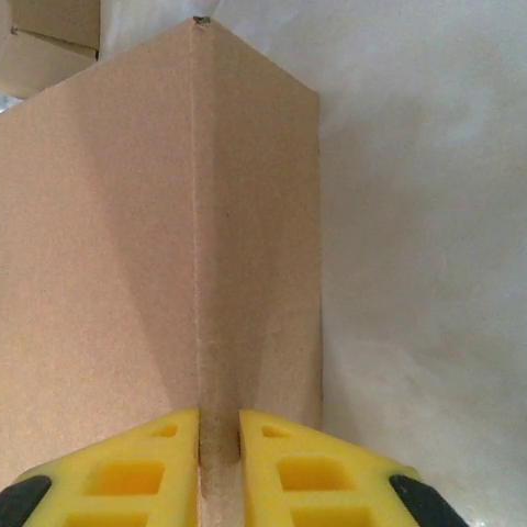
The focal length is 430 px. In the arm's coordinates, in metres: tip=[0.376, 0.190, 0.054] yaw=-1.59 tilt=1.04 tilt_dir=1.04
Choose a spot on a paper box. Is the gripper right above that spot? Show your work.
Paper box: pixel (88, 253)
Where the gripper would land: (223, 431)
Offset right in the image ≈ -0.043 m
Offset up in the image ≈ 0.038 m
Image right, in the arm's axes = (cos(yaw), sin(yaw)) = (cos(-1.59), sin(-1.59)) = (-0.019, -1.000)
Image up, in the arm's axes = (-sin(yaw), cos(yaw)) = (1.000, -0.019)
Move = offset right × image right + offset up × image up = -0.043 × (-0.019, -1.000) + 0.038 × (1.000, -0.019) = (0.039, 0.042) m
Goal = tip + move = (0.376, 0.190) + (0.039, 0.042) = (0.415, 0.232) m
Length of the move = √(0.039² + 0.042²) = 0.057 m
Lined up (within 0.02 m)? 0.057 ≥ 0.02, so no
